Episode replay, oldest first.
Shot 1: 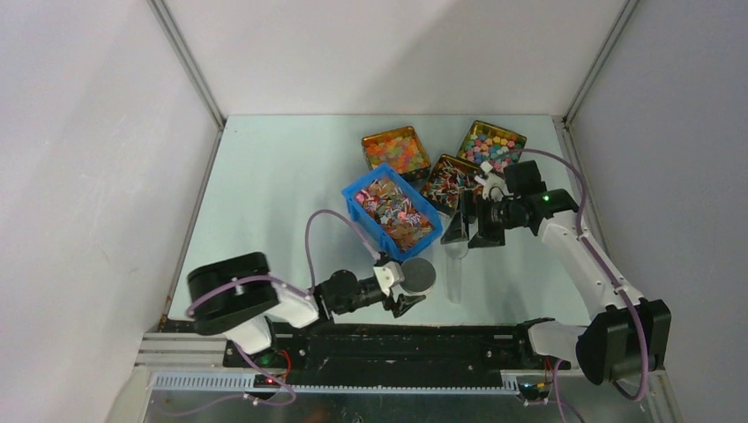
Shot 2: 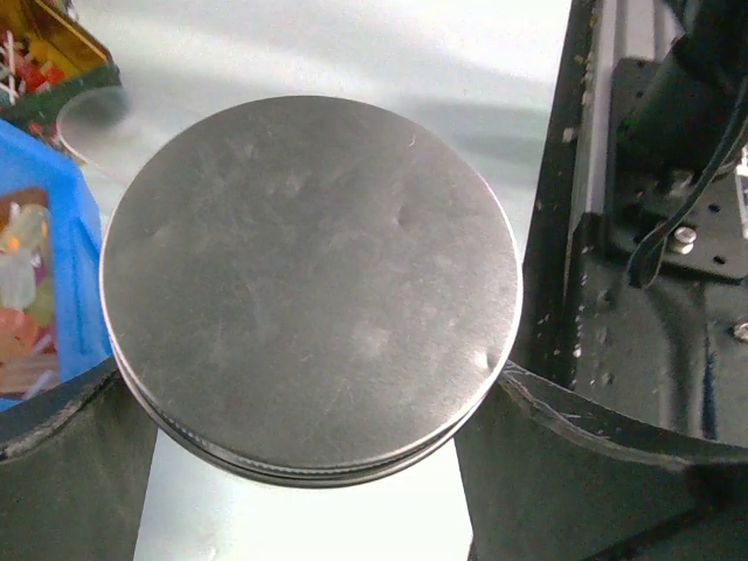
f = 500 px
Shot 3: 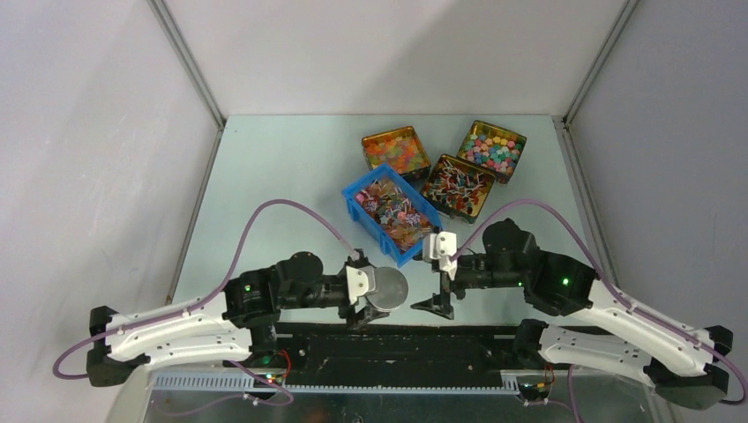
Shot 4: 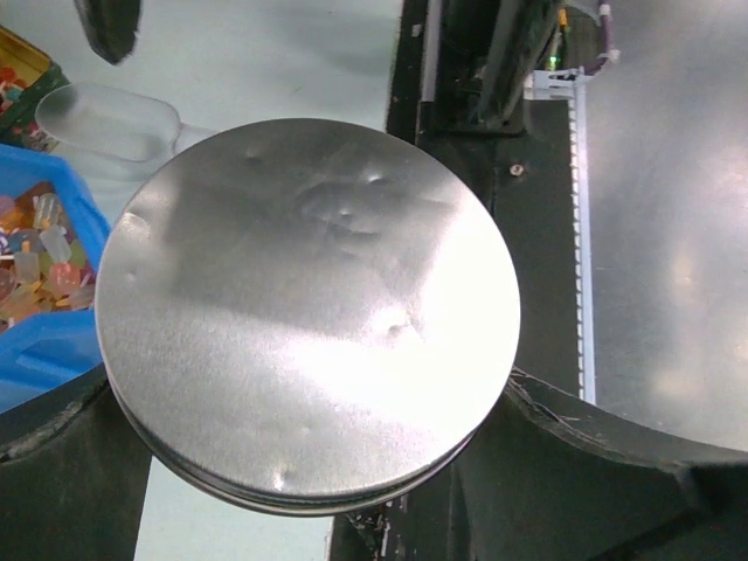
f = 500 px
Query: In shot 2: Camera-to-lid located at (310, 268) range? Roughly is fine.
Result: 10 cm
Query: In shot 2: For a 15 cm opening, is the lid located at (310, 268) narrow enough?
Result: yes
